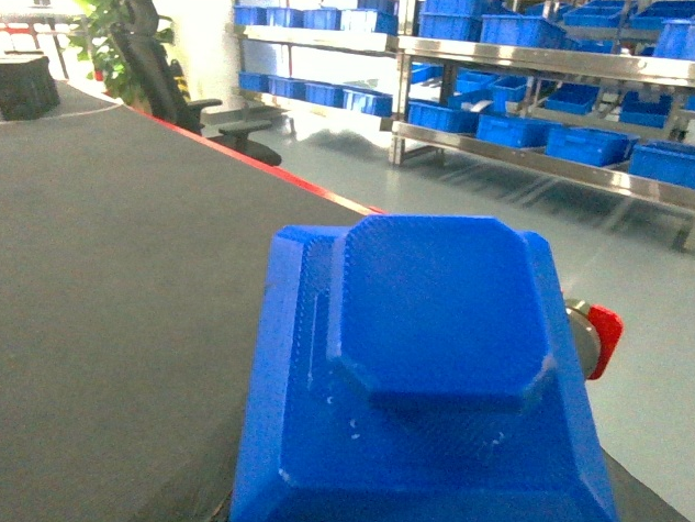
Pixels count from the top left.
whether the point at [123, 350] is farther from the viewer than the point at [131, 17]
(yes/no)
no
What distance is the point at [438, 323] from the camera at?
about 6.0 centimetres
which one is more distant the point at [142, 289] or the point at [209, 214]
the point at [209, 214]
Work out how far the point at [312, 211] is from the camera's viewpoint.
about 71.1 centimetres
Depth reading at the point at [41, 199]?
about 72.5 centimetres
